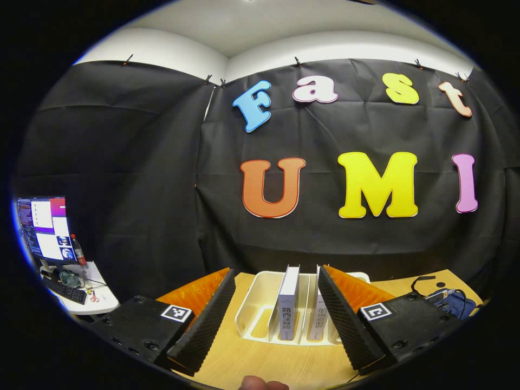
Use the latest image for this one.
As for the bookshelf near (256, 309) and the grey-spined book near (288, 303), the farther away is the bookshelf.
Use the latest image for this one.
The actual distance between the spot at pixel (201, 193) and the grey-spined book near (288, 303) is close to 71.4 centimeters.
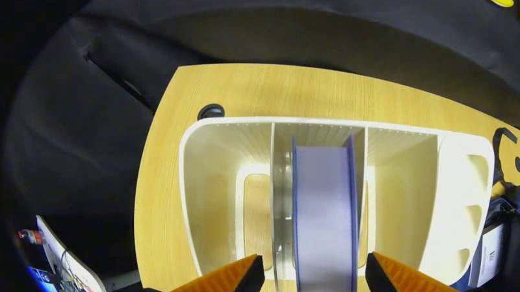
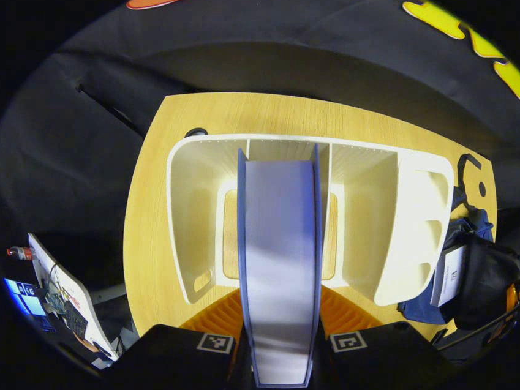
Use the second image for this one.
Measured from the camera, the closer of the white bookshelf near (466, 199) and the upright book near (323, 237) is the upright book.
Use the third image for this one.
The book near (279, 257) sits 10.0 centimeters from the camera.
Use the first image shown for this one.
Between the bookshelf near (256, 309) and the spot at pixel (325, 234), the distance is 40.5 centimeters.
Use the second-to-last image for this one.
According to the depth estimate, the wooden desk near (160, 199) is 35.0 centimeters from the camera.
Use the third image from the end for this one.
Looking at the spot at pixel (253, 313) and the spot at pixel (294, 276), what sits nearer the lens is the spot at pixel (294, 276).
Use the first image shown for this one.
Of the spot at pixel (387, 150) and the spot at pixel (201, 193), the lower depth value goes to the spot at pixel (387, 150).
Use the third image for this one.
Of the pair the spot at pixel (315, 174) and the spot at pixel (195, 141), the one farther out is the spot at pixel (195, 141).
